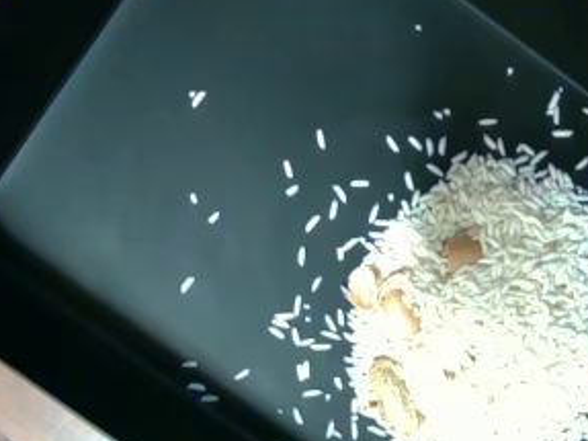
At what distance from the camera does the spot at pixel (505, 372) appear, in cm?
22 centimetres
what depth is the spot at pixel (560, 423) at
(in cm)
21 centimetres
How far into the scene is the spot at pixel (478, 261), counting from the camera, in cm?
22 centimetres
